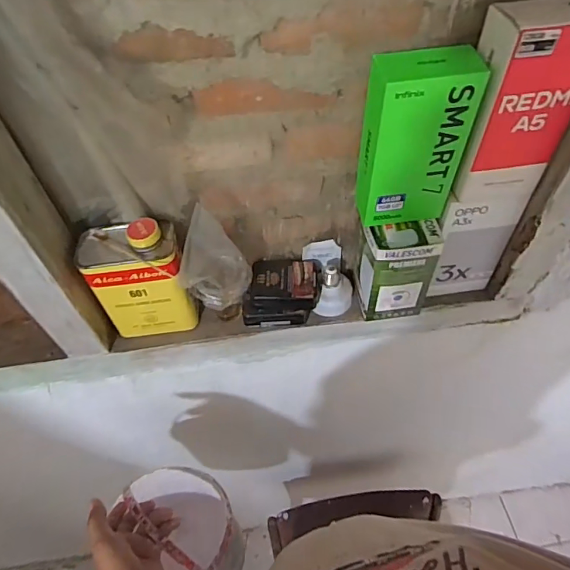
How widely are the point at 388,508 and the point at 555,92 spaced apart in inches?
42.38

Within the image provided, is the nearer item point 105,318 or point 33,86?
point 33,86

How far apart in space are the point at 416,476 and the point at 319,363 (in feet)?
2.44

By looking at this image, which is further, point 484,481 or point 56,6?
point 484,481

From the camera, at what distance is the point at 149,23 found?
0.42m

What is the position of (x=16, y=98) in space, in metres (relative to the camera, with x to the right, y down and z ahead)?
(-0.257, -0.178, 0.435)

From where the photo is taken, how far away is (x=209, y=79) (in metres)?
0.48

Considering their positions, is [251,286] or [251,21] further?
[251,286]

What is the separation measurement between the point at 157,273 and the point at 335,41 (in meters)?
0.32

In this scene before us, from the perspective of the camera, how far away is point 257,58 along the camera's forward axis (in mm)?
471

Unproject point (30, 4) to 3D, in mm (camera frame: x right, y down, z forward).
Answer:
(-209, -230, 373)

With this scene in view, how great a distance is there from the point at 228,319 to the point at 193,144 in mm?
253

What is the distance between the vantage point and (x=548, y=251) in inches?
23.08

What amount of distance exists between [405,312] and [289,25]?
1.292 feet

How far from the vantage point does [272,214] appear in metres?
0.66

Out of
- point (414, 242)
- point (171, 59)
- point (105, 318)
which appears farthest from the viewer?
point (105, 318)

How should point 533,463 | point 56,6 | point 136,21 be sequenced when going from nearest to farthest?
1. point 56,6
2. point 136,21
3. point 533,463

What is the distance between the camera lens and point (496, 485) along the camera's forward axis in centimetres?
198.7

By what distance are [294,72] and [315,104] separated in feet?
0.19

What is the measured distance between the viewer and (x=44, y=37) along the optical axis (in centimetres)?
39.1

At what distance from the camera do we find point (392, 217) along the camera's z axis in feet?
1.79

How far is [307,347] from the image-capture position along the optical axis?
2.302 ft

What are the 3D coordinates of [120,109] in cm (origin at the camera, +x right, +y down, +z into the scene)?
(-16.4, -17.4, 45.2)
